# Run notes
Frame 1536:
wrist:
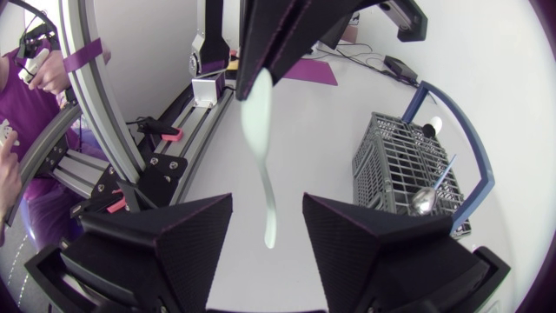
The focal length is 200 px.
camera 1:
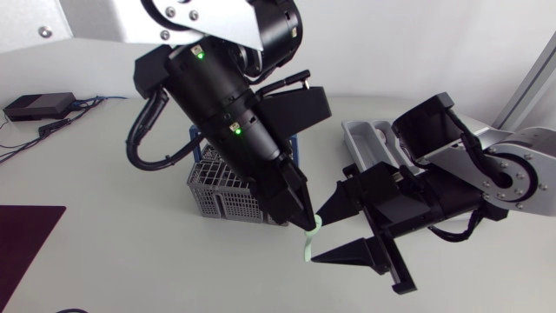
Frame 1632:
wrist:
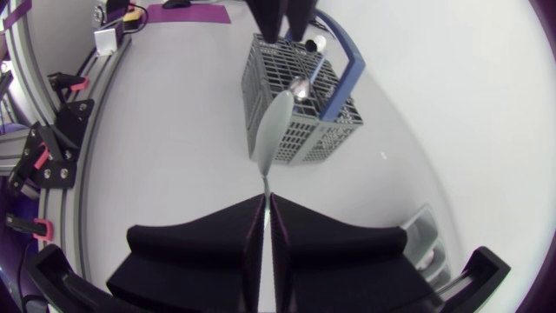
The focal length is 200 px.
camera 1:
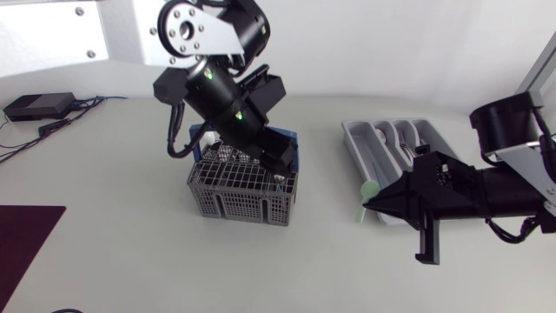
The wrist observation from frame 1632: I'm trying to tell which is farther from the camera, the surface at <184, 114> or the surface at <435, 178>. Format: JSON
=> {"estimate": "surface at <435, 178>"}
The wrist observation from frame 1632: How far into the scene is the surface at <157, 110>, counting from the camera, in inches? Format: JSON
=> {"estimate_in": 12.2}
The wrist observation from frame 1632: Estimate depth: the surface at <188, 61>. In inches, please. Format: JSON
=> {"estimate_in": 16.3}
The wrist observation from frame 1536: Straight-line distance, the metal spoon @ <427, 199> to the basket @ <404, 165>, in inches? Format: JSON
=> {"estimate_in": 2.9}
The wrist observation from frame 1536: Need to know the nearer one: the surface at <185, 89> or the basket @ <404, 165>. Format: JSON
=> {"estimate": "basket @ <404, 165>"}
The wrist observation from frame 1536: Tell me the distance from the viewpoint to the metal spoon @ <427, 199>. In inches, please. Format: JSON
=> {"estimate_in": 6.1}
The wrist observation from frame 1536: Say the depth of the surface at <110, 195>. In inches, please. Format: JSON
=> {"estimate_in": 8.4}
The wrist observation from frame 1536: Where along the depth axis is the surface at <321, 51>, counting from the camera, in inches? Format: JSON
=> {"estimate_in": 37.2}
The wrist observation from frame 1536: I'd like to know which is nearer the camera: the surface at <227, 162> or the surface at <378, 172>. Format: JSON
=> {"estimate": "surface at <378, 172>"}
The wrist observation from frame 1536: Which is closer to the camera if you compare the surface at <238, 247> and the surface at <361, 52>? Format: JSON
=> {"estimate": "surface at <238, 247>"}
